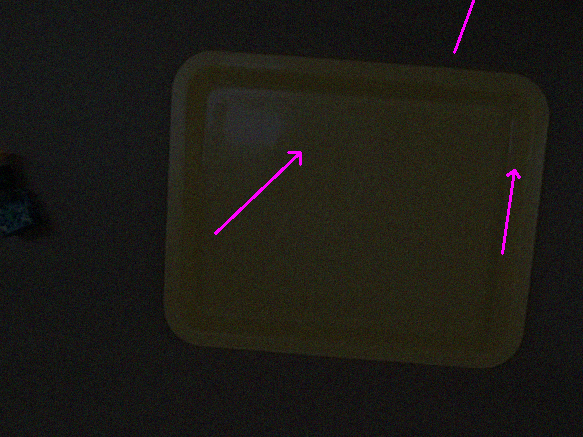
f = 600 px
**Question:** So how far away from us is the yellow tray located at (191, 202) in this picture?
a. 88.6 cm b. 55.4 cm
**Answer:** b

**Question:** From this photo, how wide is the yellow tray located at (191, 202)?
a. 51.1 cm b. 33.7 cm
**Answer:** b

